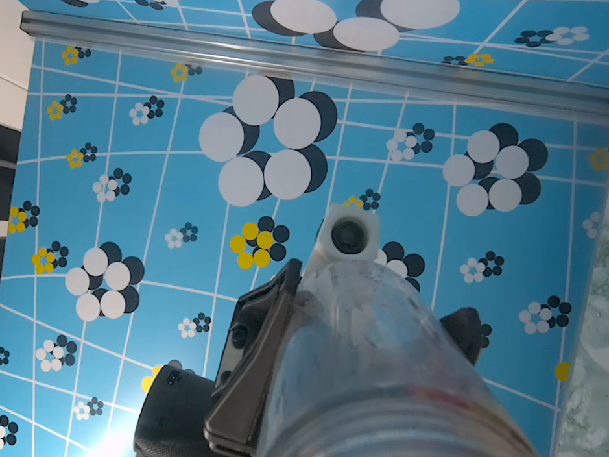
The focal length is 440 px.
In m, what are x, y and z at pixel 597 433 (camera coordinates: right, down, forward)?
(0.338, 0.227, 0.559)

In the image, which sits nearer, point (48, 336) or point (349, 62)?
point (349, 62)

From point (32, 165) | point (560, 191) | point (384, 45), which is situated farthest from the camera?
point (32, 165)

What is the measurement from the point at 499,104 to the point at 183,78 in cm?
48.4

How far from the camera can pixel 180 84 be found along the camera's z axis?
720 millimetres

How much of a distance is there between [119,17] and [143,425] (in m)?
0.64

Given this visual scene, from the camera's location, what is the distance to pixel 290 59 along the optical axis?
2.243ft

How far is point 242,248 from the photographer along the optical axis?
28.44 inches

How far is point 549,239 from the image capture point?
69.3cm

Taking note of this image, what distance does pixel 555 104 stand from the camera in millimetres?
667

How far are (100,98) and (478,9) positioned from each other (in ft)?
1.93

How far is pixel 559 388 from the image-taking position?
69.4cm

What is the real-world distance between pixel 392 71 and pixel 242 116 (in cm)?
23.4

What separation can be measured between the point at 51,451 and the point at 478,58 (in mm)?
954

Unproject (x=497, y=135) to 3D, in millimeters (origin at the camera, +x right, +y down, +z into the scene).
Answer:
(273, -124, 692)

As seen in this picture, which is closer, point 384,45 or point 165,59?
point 384,45

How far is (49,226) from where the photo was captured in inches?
29.48

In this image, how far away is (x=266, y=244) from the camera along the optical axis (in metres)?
0.72

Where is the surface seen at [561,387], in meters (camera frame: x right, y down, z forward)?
(0.370, 0.221, 0.693)

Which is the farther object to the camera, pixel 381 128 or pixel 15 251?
pixel 15 251

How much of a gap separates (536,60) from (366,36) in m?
0.21

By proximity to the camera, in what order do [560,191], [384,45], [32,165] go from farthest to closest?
[32,165], [560,191], [384,45]

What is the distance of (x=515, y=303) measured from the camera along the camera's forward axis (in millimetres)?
699
